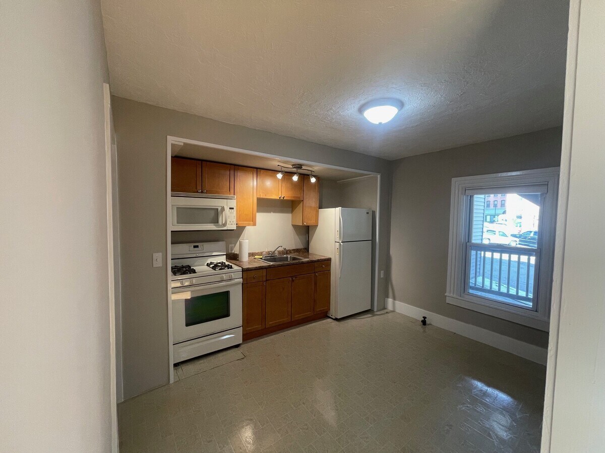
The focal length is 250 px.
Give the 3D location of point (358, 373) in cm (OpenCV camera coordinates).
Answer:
(55, 145, 242)

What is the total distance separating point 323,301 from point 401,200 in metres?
2.00

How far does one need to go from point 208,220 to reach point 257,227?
0.94 m

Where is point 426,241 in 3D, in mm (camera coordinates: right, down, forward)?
(1812, 224, 3582)

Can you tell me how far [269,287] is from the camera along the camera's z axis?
312 cm

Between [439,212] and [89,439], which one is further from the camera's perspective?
[439,212]

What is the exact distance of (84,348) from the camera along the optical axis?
0.64 meters

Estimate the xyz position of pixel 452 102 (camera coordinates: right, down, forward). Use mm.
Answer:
(1199, -989, 1963)

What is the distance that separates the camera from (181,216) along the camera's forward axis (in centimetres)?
273

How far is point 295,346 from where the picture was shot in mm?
2902

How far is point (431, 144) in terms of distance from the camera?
10.3 feet

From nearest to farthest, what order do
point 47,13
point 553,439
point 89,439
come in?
1. point 47,13
2. point 553,439
3. point 89,439

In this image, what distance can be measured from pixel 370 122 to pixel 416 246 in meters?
2.18

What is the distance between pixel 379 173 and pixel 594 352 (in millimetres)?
3584

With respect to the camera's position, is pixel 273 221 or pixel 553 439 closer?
pixel 553 439

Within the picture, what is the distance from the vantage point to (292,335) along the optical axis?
317 cm

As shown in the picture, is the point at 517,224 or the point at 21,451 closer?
the point at 21,451

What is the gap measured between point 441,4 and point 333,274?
3078 mm

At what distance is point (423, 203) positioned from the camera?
3.60 meters

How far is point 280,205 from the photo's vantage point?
3.96m

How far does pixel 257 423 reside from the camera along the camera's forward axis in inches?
72.2

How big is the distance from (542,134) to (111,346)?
13.5 ft

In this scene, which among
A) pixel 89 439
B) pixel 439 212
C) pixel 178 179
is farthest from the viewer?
pixel 439 212
